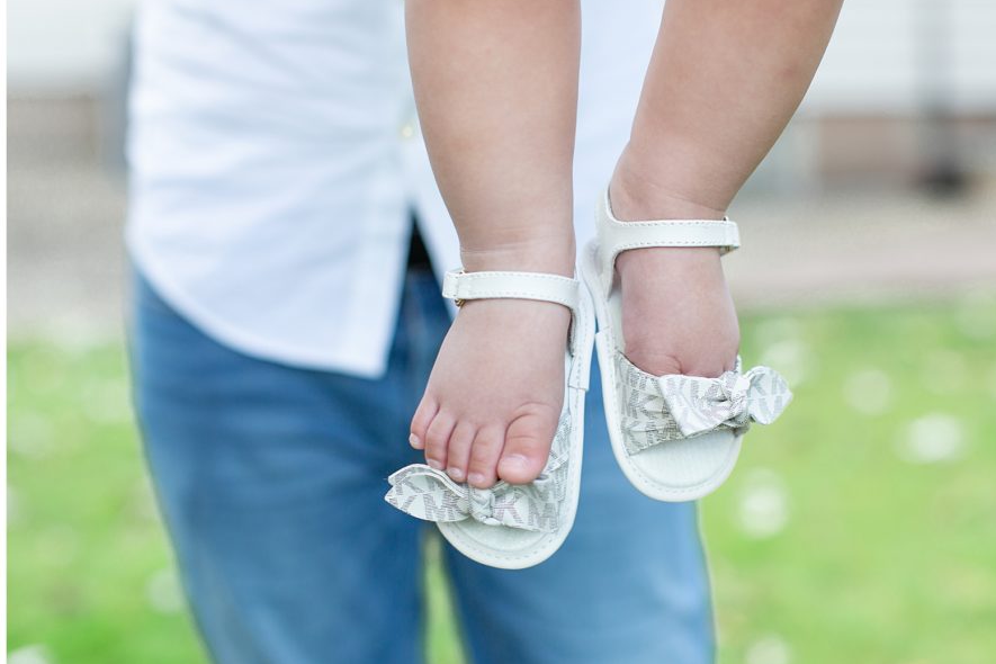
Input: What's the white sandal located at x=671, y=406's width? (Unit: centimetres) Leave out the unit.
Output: 6.4
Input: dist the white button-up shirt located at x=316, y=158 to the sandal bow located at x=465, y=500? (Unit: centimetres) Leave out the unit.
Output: 40.4
